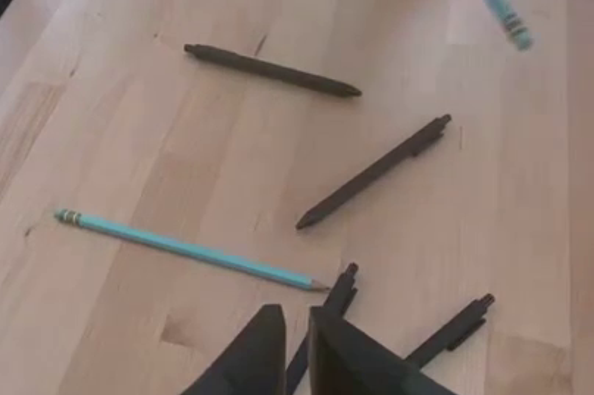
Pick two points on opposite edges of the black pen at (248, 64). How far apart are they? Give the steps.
Physical size ≈ 14.6 cm
Endpoints: (184, 47), (360, 95)
Apparent size = √((360 − 184)² + (95 − 47)²) = 182 px
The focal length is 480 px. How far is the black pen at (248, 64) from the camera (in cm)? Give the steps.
Distance = focal length × physical size / apparent size = 480 × 14.6 / 182 = 38.5 cm
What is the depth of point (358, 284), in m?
0.297
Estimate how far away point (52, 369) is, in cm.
27.6
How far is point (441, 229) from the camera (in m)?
0.313
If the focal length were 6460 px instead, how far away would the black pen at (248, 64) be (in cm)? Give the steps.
Distance = focal length × physical size / apparent size = 6460 × 14.6 / 182 = 518.2 cm
